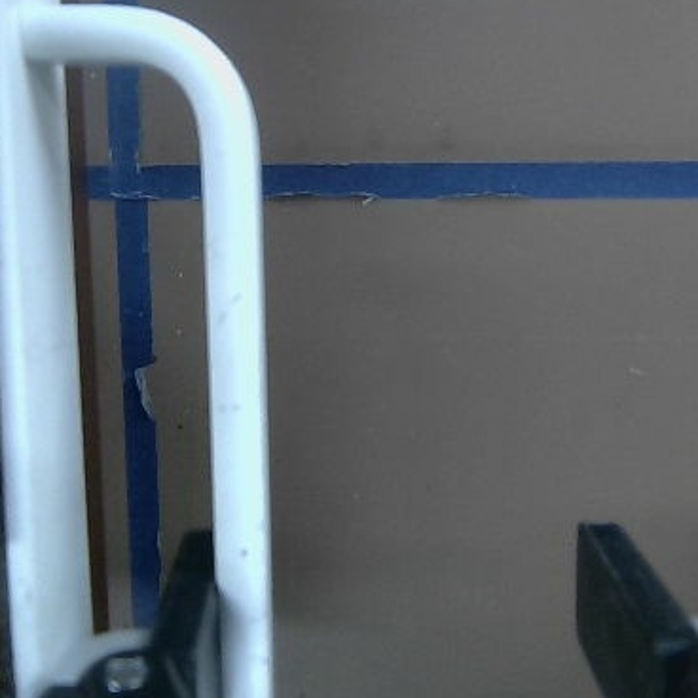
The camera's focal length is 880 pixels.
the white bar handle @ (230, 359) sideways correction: left 3.0 centimeters
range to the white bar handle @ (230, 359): 14.2 centimeters
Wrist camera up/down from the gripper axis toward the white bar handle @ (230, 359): up
